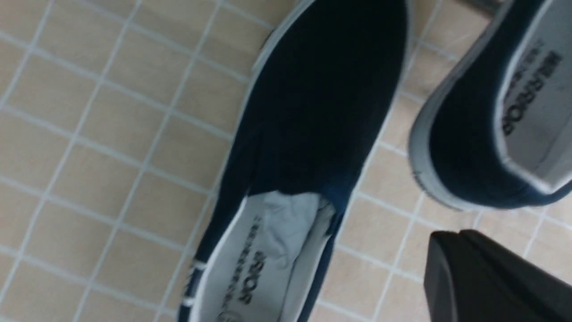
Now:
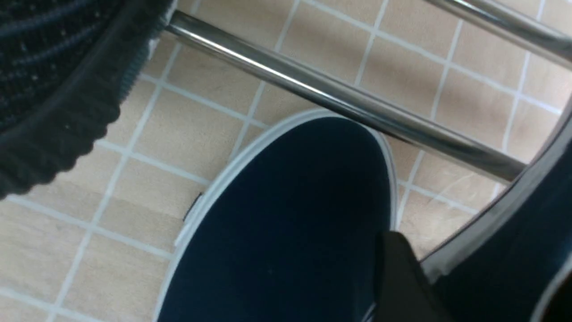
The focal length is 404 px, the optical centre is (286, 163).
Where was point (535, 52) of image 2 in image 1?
out of view
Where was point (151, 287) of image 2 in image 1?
[236, 98]
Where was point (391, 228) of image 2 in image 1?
[405, 68]
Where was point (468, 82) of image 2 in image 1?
out of view
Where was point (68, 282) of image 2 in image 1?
[181, 90]
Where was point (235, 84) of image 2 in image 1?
out of view
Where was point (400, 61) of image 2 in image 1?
out of view
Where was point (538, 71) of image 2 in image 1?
out of view
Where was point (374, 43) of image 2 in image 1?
out of view
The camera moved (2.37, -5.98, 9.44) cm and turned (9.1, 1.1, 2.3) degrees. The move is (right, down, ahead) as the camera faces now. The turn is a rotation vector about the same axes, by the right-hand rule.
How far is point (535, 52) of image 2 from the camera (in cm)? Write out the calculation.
In image 1: out of view, so can't triangulate
Depth by eye ≈ 25.6 cm
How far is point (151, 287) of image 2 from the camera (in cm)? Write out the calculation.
In image 1: (236, 98)
Lens distortion: small
With the camera's turn undone = (236, 98) rotated by (-9.1, -1.1, -2.3) degrees = (227, 165)
Shift in y = 165 - 287 = -122 px
Pixels from centre = 165 - 163 = 2 px
Depth = (focal length × move down - pixels from centre × move ahead) / shift = (404 × (-5.98) - 2 × 9.44) / (-122) = (-2415.92 - 18.88) / (-122) = -2434.8 / (-122) = 20.0 cm
